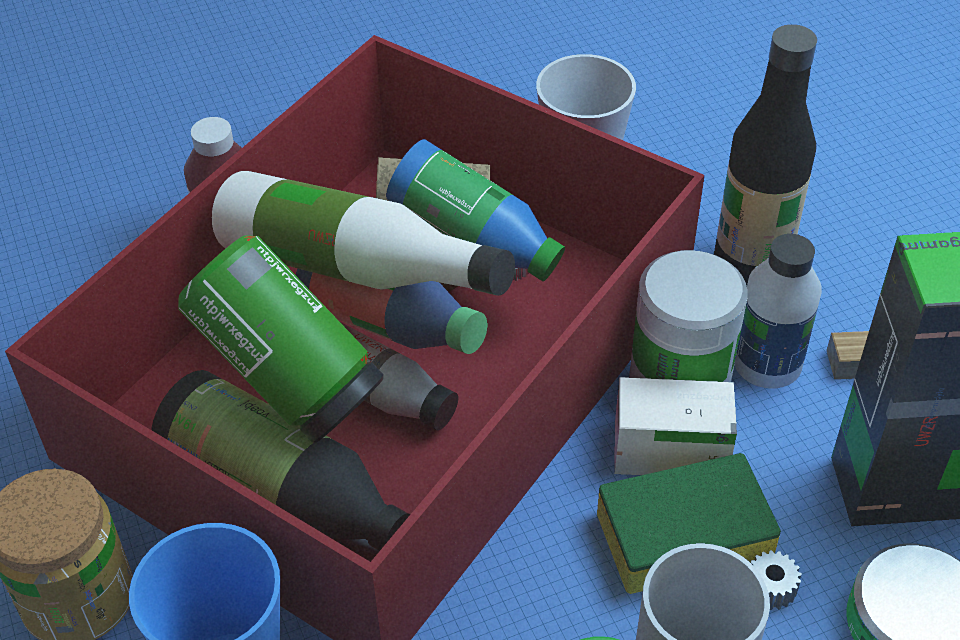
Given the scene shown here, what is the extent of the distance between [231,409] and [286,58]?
18.82 inches

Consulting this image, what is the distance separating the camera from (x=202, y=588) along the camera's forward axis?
2.870 ft

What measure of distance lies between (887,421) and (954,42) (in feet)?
1.890

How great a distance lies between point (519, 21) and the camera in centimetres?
134.2

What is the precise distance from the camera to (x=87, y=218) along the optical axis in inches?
46.11

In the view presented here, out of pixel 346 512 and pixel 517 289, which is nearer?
pixel 346 512

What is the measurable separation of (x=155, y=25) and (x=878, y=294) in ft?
2.346

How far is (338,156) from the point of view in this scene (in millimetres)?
1158

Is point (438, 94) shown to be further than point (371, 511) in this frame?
Yes

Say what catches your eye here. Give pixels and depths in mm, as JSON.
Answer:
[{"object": "gear", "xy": [781, 576], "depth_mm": 928}, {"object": "box", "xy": [672, 423], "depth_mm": 956}]

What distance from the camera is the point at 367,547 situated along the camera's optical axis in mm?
944

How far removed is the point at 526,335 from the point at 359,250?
19.2 cm

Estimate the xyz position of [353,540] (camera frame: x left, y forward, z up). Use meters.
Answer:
(0.085, 0.946, -0.148)

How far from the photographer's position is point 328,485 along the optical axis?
901 millimetres

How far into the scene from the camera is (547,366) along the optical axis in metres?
0.909

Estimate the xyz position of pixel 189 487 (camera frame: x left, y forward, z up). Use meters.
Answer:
(0.182, 0.885, -0.105)

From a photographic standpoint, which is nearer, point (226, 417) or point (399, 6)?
point (226, 417)

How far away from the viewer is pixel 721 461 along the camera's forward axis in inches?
37.78
